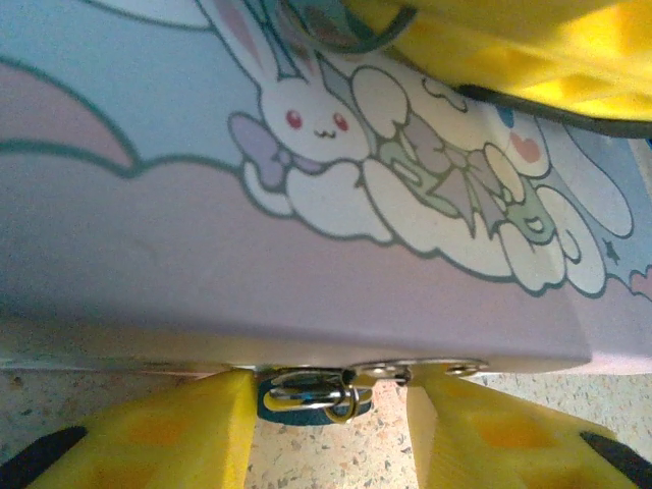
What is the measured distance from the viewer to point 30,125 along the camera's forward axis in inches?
1.09

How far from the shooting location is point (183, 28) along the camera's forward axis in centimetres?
3.8

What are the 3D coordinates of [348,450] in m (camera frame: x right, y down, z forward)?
(0.007, 0.060, 0.114)

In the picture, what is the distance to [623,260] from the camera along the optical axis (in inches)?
3.22

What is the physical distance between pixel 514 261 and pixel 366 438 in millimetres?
84

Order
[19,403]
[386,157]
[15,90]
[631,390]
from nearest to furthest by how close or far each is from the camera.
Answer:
[15,90]
[386,157]
[19,403]
[631,390]

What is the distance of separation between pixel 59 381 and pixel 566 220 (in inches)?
4.17

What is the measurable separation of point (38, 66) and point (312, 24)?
0.03 m

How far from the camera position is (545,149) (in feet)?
0.26

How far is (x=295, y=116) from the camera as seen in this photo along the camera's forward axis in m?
0.04

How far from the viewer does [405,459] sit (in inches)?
4.88

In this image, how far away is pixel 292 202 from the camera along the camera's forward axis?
0.127ft

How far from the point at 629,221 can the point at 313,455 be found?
98 millimetres

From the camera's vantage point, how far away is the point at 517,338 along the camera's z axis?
0.05 m

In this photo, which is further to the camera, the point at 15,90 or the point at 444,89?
the point at 444,89

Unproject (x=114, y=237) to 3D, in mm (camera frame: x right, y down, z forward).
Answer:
(-15, 0, 29)

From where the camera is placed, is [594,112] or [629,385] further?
[629,385]

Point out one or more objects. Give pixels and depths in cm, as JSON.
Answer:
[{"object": "tiny metal padlock", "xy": [306, 392], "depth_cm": 7.5}]
